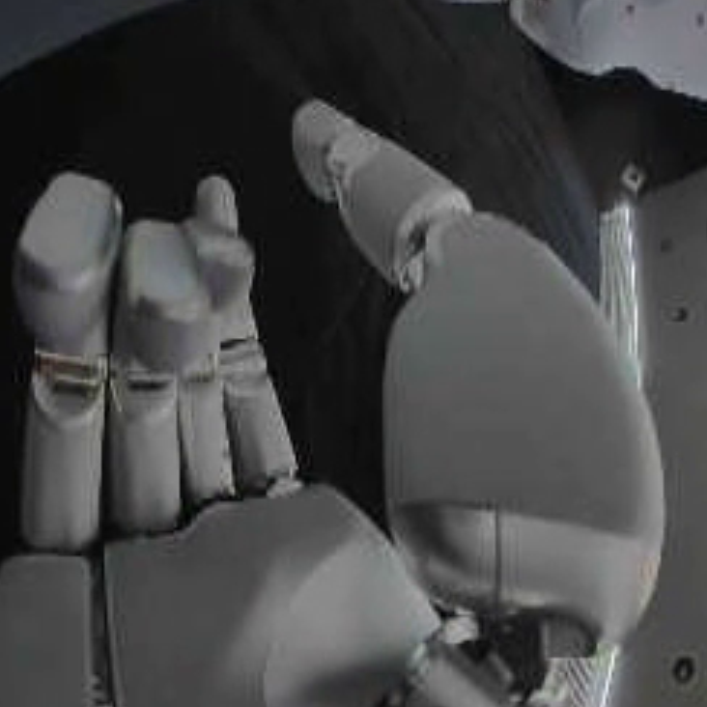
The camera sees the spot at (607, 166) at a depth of 2.66 m.
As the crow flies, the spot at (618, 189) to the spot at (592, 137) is 0.42 m.
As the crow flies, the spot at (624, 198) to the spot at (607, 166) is 0.28 m.
